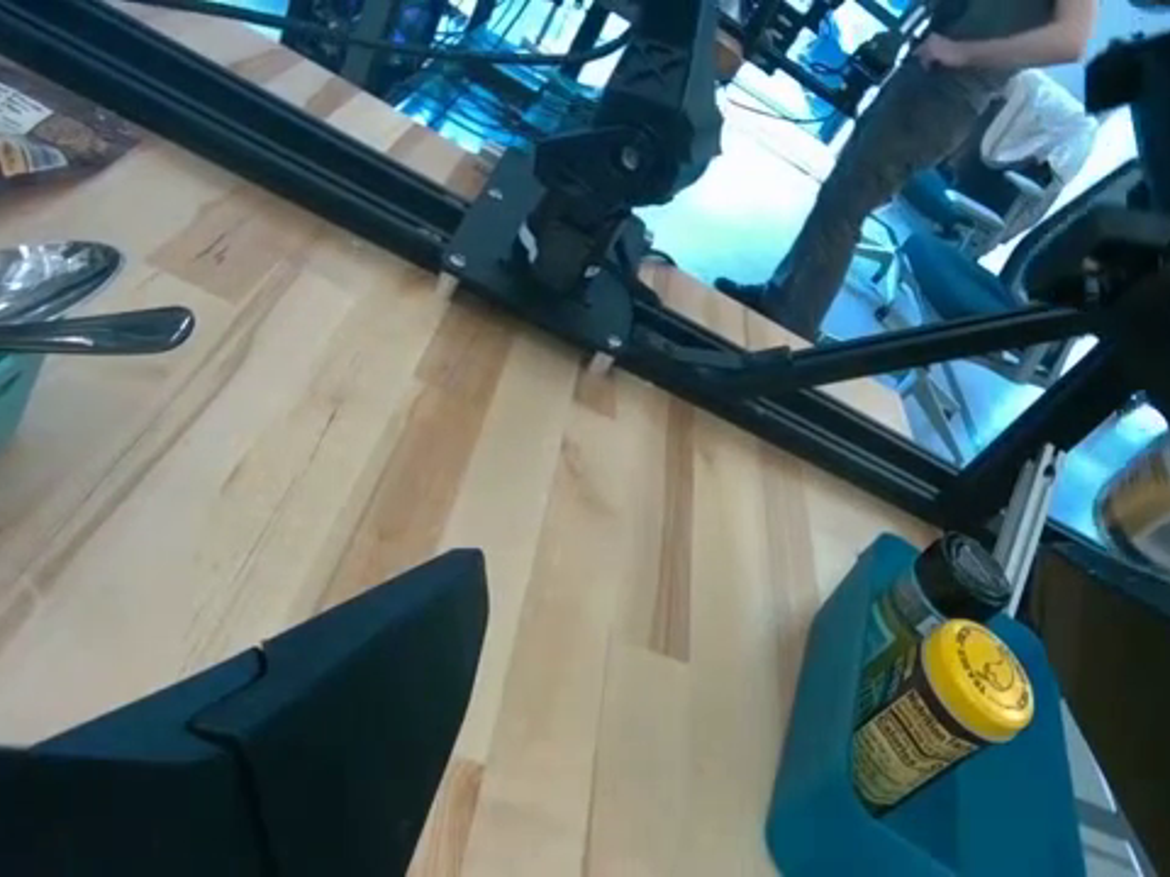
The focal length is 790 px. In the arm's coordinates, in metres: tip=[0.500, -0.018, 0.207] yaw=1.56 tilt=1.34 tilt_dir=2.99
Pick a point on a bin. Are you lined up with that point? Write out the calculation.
Bin: at (820, 792)
Where the gripper would land if lowered straight down: below the picture
Gap right in the picture ≈ 0.142 m
Gap up in the picture ≈ 0.099 m
Picture right, in the arm's axes = (cos(yaw), sin(yaw)) = (cos(1.56), sin(1.56)) = (0.011, 1.000)
Picture up, in the arm's axes = (-sin(yaw), cos(yaw)) = (-1.000, 0.011)
Move = gap right · picture right + gap up · picture up = 0.142 · (0.011, 1.000) + 0.099 · (-1.000, 0.011) = (-0.097, 0.143) m
Goal = tip + move = (0.500, -0.018) + (-0.097, 0.143) = (0.403, 0.125) m
Distance to move = √((-0.097)² + 0.143²) = 0.173 m
Lined up (within 0.02 m)? 0.173 ≥ 0.02, so no
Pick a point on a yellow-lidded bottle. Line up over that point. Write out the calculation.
Yellow-lidded bottle: at (942, 707)
Where the gripper would land if lowered straight down: below the picture
Gap right in the picture ≈ 0.162 m
Gap up in the picture ≈ 0.112 m
Picture right, in the arm's axes = (cos(yaw), sin(yaw)) = (cos(1.56), sin(1.56)) = (0.011, 1.000)
Picture up, in the arm's axes = (-sin(yaw), cos(yaw)) = (-1.000, 0.011)
Move = gap right · picture right + gap up · picture up = 0.162 · (0.011, 1.000) + 0.112 · (-1.000, 0.011) = (-0.110, 0.163) m
Goal = tip + move = (0.500, -0.018) + (-0.110, 0.163) = (0.390, 0.145) m
Distance to move = √((-0.110)² + 0.163²) = 0.197 m
Lined up to begin with (within 0.02 m)? 0.197 ≥ 0.02, so no
